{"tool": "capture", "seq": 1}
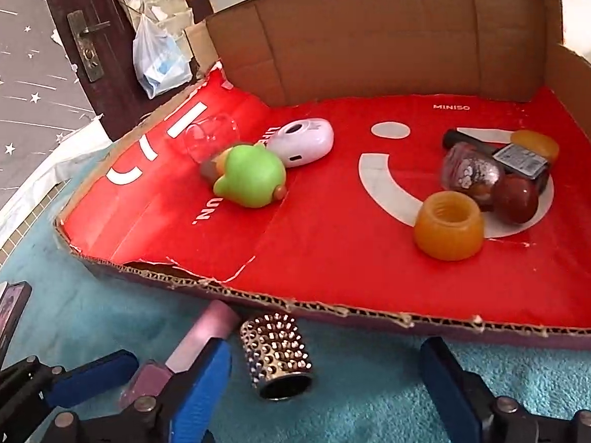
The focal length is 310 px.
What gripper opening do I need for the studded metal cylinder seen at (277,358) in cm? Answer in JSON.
{"answer_cm": 2.4}
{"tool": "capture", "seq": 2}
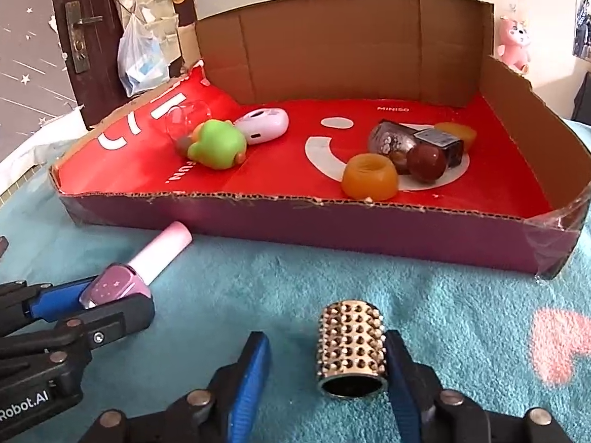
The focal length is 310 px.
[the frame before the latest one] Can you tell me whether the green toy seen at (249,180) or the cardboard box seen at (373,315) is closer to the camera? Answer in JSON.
{"answer": "cardboard box"}
